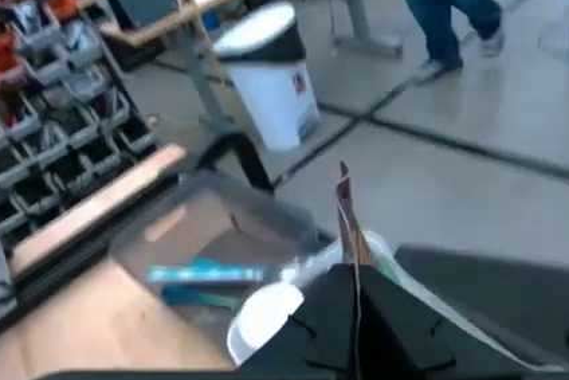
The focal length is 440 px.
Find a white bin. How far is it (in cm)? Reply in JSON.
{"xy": [259, 49], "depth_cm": 192.0}
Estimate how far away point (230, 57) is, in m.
1.962
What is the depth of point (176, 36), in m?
2.387
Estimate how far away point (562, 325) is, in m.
0.693
